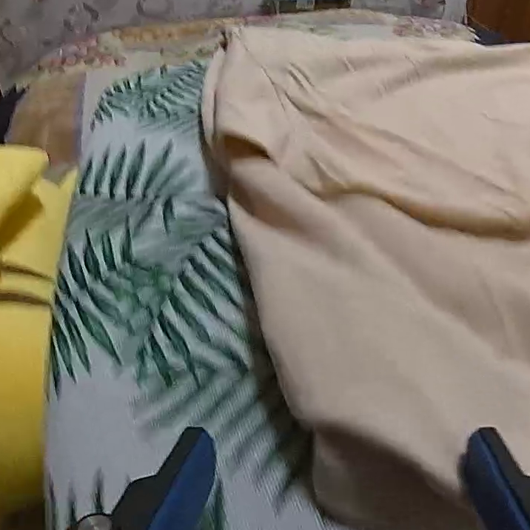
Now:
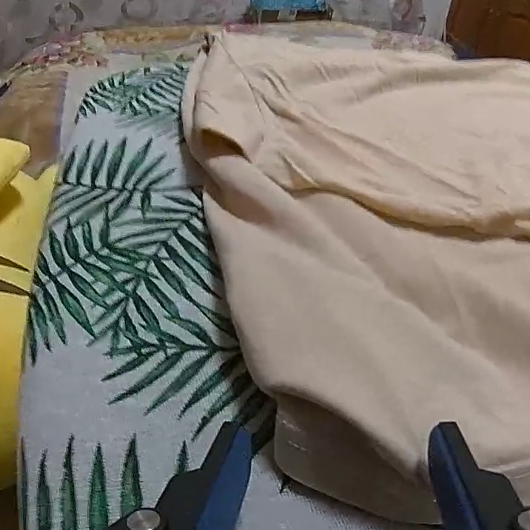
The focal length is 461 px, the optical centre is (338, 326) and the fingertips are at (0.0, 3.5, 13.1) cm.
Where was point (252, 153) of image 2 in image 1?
[277, 154]
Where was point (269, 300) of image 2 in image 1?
[301, 318]
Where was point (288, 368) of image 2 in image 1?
[325, 393]
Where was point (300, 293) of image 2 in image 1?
[334, 309]
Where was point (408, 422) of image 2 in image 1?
[455, 450]
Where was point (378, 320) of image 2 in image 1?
[420, 337]
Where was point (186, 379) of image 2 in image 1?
[217, 404]
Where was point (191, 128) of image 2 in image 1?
[212, 131]
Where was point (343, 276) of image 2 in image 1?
[379, 288]
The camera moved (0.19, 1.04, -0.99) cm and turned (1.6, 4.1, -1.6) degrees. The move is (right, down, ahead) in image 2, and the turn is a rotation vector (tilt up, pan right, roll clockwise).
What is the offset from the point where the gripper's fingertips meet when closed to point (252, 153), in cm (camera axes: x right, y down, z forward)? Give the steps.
Same point in image 1: (277, 154)
Lens distortion: too large to triangulate
Estimated depth: about 21.6 cm
Right of the camera: about -4.3 cm
Down from the camera: about -8.7 cm
From the fingertips = (right, down, depth) - fingertips = (-4.3, -8.7, 21.6) - (0.0, 3.5, 13.1) = (-4.3, -12.2, 8.5) cm
Between the fingers? no
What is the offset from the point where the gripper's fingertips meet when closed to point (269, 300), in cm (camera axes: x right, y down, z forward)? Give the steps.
Same point in image 1: (301, 318)
Lens distortion: small
With the camera's turn undone = (301, 318) rotated by (-1.6, -4.1, 1.6) degrees = (268, 329)
Disparity in y = 329 - 300 = 29 px
Pixels from centre = 329 - 326 = 3 px
Depth = (focal length * move down - pixels from centre * move ahead) / disparity = (461 * 1.04 - 3 * (-0.99)) / 29 = (479.44 - (-2.97)) / 29 = 482.41 / 29 = 16.6 cm
Right of the camera = (x - centre x) * depth / focal length = (269 - 338) * 16.6 / 461 = -2.5 cm
Down from the camera = (y - centre y) * depth / focal length = (300 - 326) * 16.6 / 461 = -0.9 cm
From the fingertips = (right, down, depth) - fingertips = (-2.5, -0.9, 16.6) - (0.0, 3.5, 13.1) = (-2.5, -4.4, 3.5) cm
Between the fingers? no
